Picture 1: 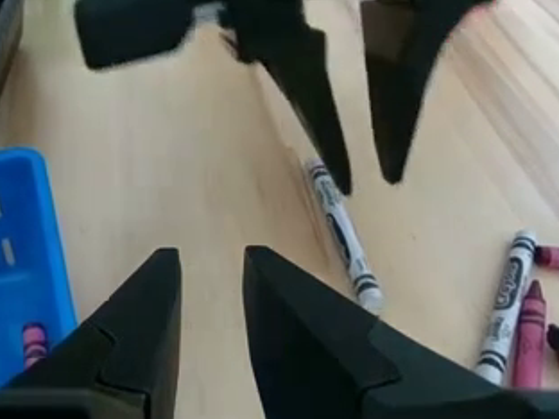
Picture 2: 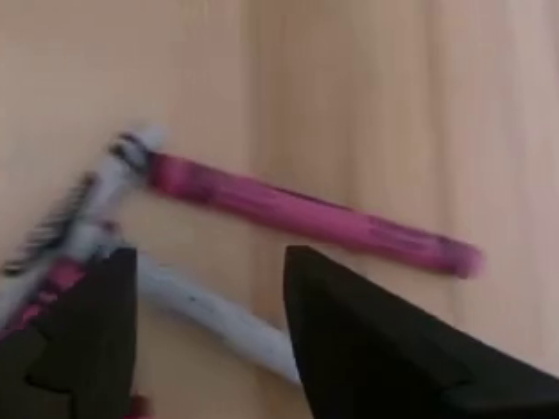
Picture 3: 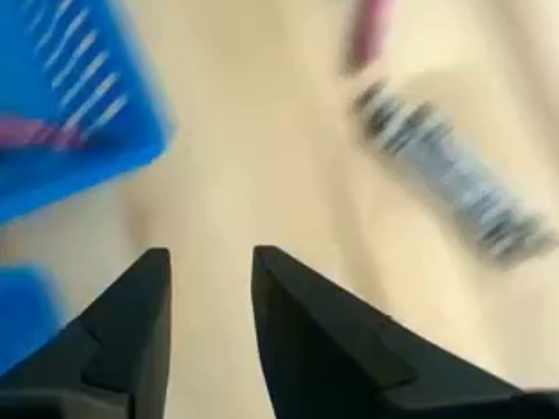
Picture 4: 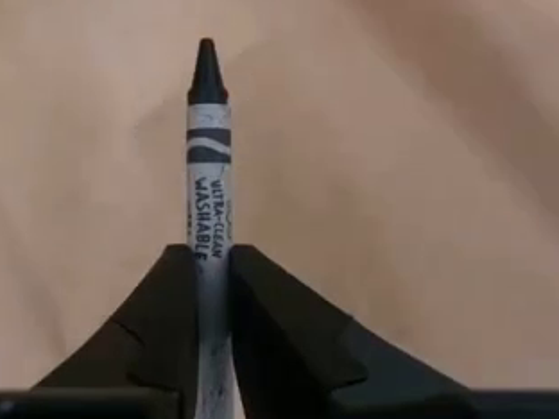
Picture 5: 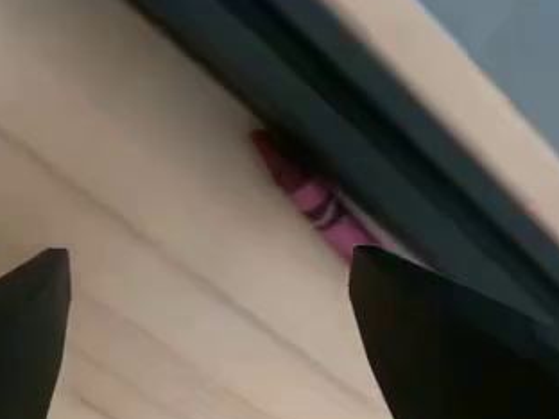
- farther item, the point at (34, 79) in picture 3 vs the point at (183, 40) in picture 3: The point at (183, 40) in picture 3.
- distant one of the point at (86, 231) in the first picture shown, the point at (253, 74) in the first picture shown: The point at (253, 74) in the first picture shown.
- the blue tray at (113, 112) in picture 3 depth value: 16.0 cm.
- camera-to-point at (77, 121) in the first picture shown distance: 28.6 cm.
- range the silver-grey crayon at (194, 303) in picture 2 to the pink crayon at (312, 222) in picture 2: 3.3 cm.
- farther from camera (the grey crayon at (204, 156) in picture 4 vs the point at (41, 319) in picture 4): The point at (41, 319) in picture 4.
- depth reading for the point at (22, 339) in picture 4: 15.9 cm.
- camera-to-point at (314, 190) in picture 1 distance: 27.9 cm.
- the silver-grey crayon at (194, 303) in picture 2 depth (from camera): 13.3 cm.
